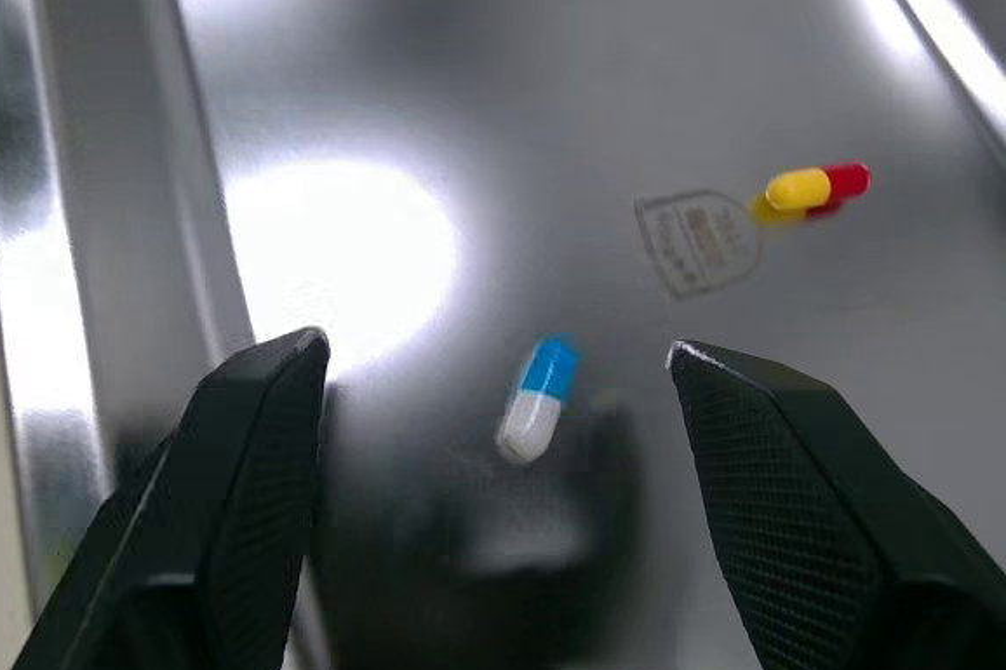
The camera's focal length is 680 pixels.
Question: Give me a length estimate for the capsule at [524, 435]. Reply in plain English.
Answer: Looks like 2.2 cm.

